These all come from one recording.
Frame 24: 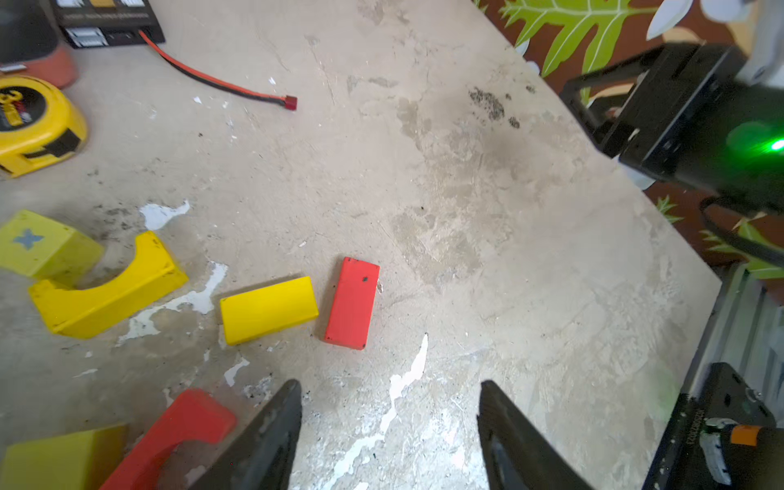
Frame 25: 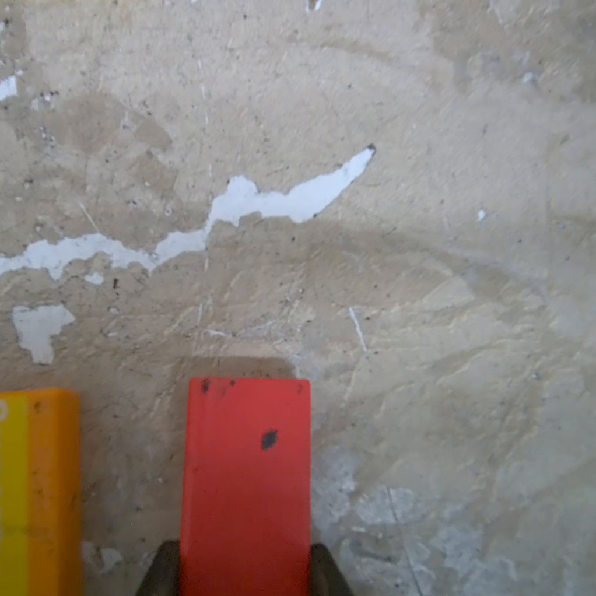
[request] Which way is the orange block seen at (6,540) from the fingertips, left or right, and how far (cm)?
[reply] left by 5.1
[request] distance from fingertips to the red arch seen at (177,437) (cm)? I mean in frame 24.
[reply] 11.8
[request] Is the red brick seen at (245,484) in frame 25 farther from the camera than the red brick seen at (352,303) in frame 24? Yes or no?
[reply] no
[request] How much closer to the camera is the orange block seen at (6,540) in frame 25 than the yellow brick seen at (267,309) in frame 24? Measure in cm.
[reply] 10.0
